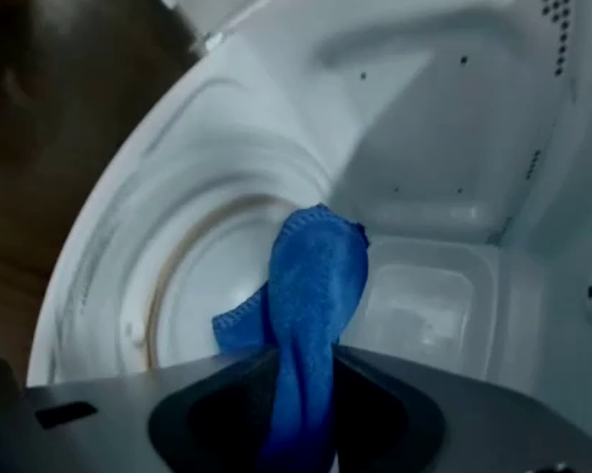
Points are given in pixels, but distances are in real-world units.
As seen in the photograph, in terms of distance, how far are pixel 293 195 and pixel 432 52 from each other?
13.3cm

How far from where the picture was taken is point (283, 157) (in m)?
0.149

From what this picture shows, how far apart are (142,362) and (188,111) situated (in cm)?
12.4

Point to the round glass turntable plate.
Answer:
(176, 283)

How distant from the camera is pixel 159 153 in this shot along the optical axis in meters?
0.086

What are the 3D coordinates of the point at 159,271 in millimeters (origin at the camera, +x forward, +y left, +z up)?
(91, 63, -16)

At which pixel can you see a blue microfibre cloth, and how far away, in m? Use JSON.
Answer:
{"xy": [308, 283], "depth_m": 0.107}

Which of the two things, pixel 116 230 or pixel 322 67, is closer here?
pixel 116 230

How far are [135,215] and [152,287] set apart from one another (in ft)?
0.110

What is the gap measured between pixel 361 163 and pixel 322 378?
18.1 centimetres

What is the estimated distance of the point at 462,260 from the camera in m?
0.218

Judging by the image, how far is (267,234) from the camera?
0.149m

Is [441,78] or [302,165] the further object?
[302,165]

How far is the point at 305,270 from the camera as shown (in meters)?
0.109

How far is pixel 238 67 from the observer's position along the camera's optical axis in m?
0.110

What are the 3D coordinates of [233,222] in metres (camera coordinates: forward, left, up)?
(0.126, 0.037, 0.008)

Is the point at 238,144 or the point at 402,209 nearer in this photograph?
the point at 238,144

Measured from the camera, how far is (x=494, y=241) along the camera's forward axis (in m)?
0.186

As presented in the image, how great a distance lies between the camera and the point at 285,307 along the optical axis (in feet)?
0.346
